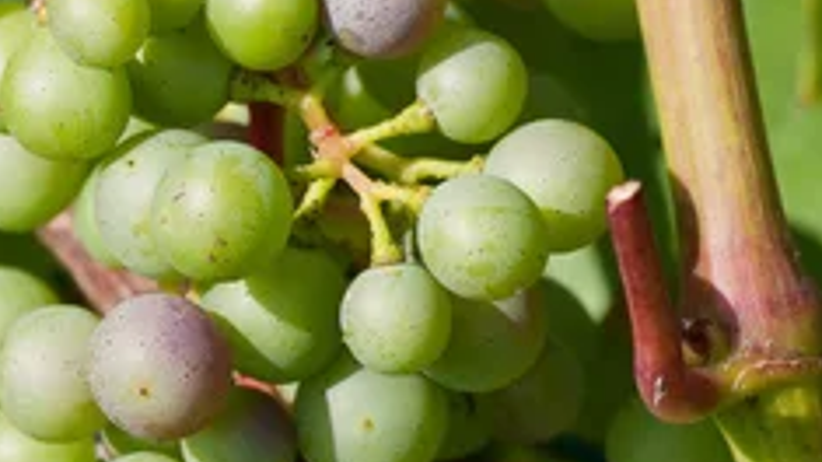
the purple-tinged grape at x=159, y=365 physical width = 1.2 centimetres
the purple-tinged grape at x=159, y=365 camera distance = 28.3 centimetres
